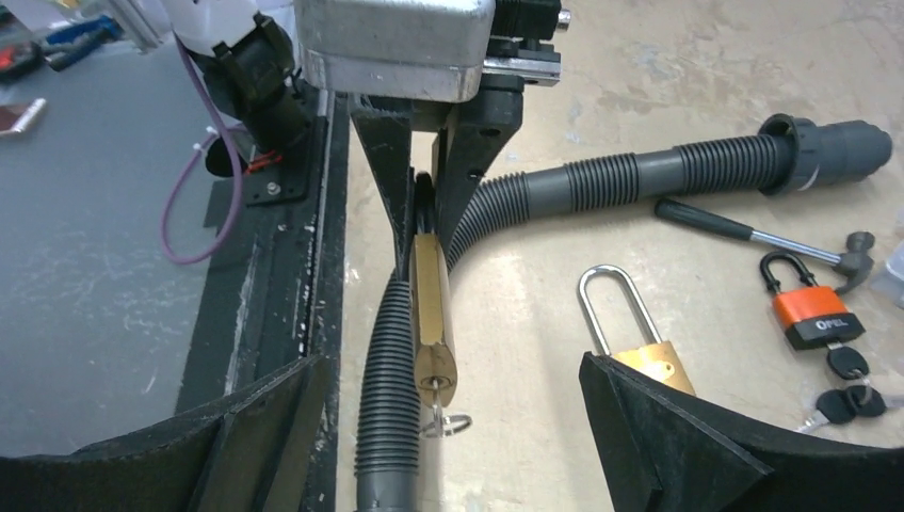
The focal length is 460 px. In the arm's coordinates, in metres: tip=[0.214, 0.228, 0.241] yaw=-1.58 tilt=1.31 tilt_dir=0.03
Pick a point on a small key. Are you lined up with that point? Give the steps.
Small key: at (849, 365)
Spot straight below the gripper: (500, 479)
Gap right in the picture: about 0.253 m
Gap up in the picture: about 0.062 m
Picture right, in the arm's axes = (cos(yaw), sin(yaw)) = (cos(-1.58), sin(-1.58)) = (-0.009, -1.000)
Picture up, in the arm's axes = (-sin(yaw), cos(yaw)) = (1.000, -0.009)
Move = gap right * picture right + gap up * picture up = 0.253 * (-0.009, -1.000) + 0.062 * (1.000, -0.009) = (0.060, -0.254) m
Goal = tip + move = (0.214, 0.228) + (0.060, -0.254) = (0.274, -0.026) m
Distance to move = sqrt(0.060^2 + (-0.254)^2) = 0.261 m
Lined up (within 0.02 m)? 0.261 >= 0.02, so no
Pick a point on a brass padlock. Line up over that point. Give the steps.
Brass padlock: at (654, 360)
Spot straight below the gripper: (500, 479)
Gap right in the picture: about 0.122 m
Gap up in the picture: about 0.076 m
Picture right, in the arm's axes = (cos(yaw), sin(yaw)) = (cos(-1.58), sin(-1.58)) = (-0.009, -1.000)
Picture up, in the arm's axes = (-sin(yaw), cos(yaw)) = (1.000, -0.009)
Move = gap right * picture right + gap up * picture up = 0.122 * (-0.009, -1.000) + 0.076 * (1.000, -0.009) = (0.075, -0.123) m
Goal = tip + move = (0.214, 0.228) + (0.075, -0.123) = (0.289, 0.105) m
Distance to move = sqrt(0.075^2 + (-0.123)^2) = 0.144 m
Lined up to begin with (within 0.02 m)? 0.144 >= 0.02, so no
